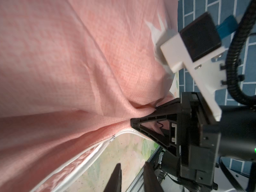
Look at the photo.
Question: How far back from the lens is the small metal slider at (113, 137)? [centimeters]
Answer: 15.3

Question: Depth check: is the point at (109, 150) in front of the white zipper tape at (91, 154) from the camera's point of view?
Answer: Nope

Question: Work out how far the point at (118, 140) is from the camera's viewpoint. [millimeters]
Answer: 216

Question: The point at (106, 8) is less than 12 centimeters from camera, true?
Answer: Yep

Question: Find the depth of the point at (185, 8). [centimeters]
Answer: 44.1

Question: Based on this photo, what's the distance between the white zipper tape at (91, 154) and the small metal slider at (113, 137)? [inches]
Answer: 1.3

